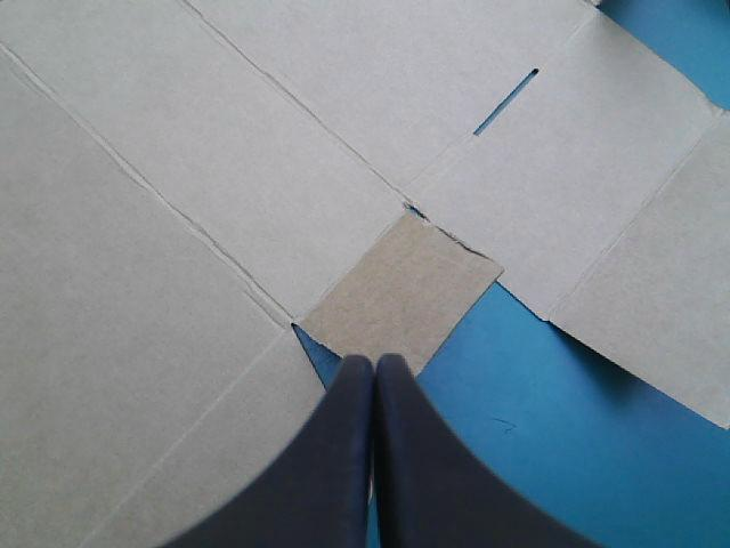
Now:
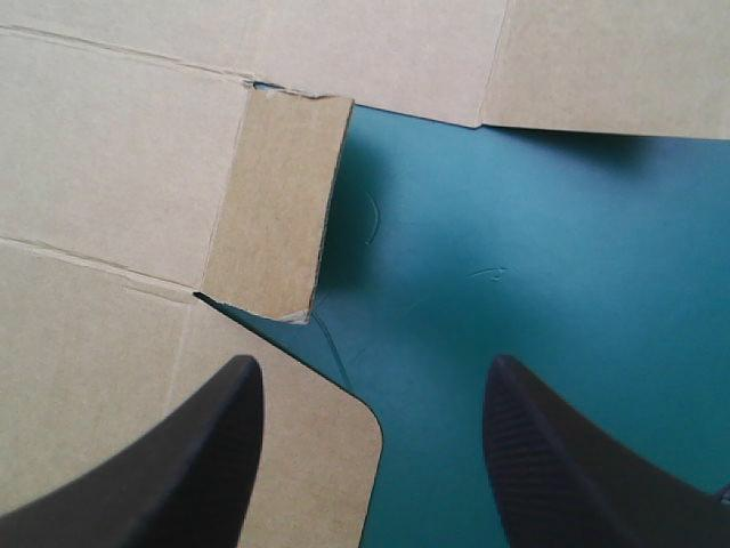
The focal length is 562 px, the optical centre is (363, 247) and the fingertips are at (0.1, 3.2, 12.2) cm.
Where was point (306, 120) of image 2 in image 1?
[456, 260]
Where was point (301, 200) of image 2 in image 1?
[432, 310]
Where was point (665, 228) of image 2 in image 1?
[634, 457]
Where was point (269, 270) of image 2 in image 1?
[382, 342]
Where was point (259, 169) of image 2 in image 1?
[396, 268]
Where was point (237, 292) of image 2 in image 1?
[340, 343]
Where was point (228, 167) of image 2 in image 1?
[365, 251]
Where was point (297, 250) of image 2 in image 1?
[415, 341]
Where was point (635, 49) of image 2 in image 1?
[673, 333]
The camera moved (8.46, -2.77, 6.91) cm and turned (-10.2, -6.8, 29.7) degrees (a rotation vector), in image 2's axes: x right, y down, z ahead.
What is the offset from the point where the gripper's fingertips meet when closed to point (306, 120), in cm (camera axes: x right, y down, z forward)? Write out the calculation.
Match in image 1: (456, 260)
Lens distortion: small
Without the rotation = (456, 260) rotated by (10.2, 6.8, -29.7) degrees = (494, 95)
Shift in x = 494 − 306 = 188 px
Pixels from centre = 494 − 363 = 131 px
Depth = (focal length × move right − pixels from centre × move ahead) ÷ shift = (562 × 8.46 − 131 × 6.91) ÷ 188 = (4754.52 − 905.21) ÷ 188 = 3849.31 ÷ 188 = 20.5 cm
Right of the camera = (x − centre x) × depth ÷ focal length = (306 − 363) × 20.5 ÷ 562 = -2.1 cm
Down from the camera = (y − centre y) × depth ÷ focal length = (120 − 247) × 20.5 ÷ 562 = -4.6 cm
Offset = (right, down, depth) − fingertips = (-2.1, -4.6, 20.5) − (0.1, 3.2, 12.2) = (-2.2, -7.8, 8.3) cm
If I closed now, would that point be between the fingertips? no
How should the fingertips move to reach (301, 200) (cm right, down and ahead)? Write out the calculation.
Match in image 1: (432, 310)
Lens distortion: small
Without the rotation = (432, 310) rotated by (10.2, 6.8, -29.7) degrees = (496, 153)
Shift in x = 496 − 301 = 195 px
Pixels from centre = 496 − 363 = 133 px
Depth = (focal length × move right − pixels from centre × move ahead) ÷ shift = (562 × 8.46 − 133 × 6.91) ÷ 195 = (4754.52 − 919.03) ÷ 195 = 3835.49 ÷ 195 = 19.7 cm
Right of the camera = (x − centre x) × depth ÷ focal length = (301 − 363) × 19.7 ÷ 562 = -2.2 cm
Down from the camera = (y − centre y) × depth ÷ focal length = (200 − 247) × 19.7 ÷ 562 = -1.6 cm
Offset = (right, down, depth) − fingertips = (-2.2, -1.6, 19.7) − (0.1, 3.2, 12.2) = (-2.3, -4.8, 7.5) cm
If I closed now, would that point be between the fingertips? no
